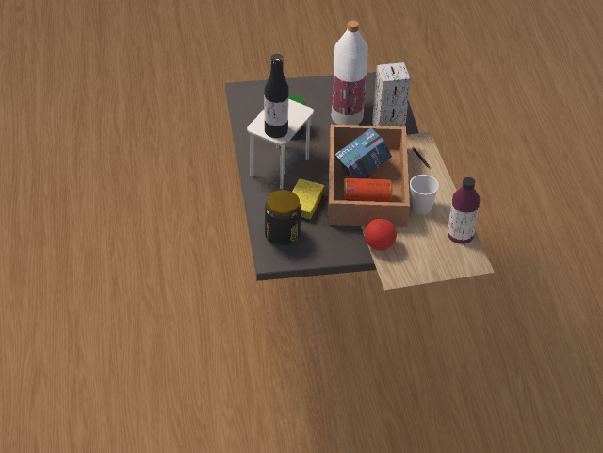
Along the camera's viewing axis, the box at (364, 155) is 11 feet out.
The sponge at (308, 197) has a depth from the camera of 11 feet.
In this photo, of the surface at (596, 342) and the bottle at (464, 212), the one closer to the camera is the bottle at (464, 212).
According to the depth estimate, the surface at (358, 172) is 11 feet from the camera.
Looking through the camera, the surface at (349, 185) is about 11 feet away.
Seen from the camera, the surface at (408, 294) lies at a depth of 14 feet.
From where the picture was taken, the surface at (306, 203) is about 11 feet away.
